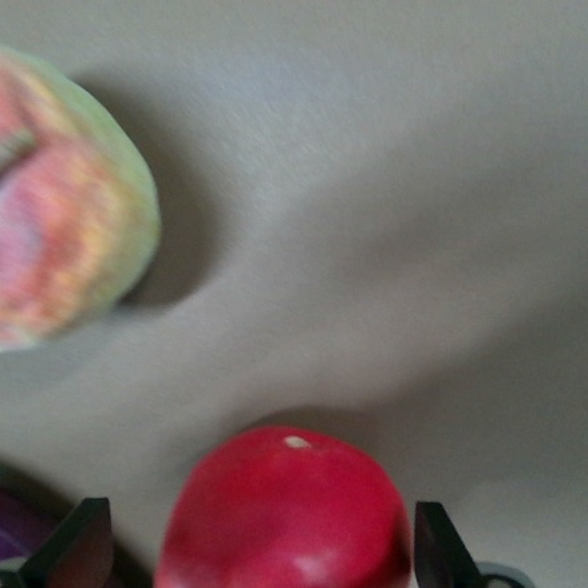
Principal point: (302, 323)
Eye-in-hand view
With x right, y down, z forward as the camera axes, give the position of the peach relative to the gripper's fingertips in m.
(-0.055, -0.086, -0.046)
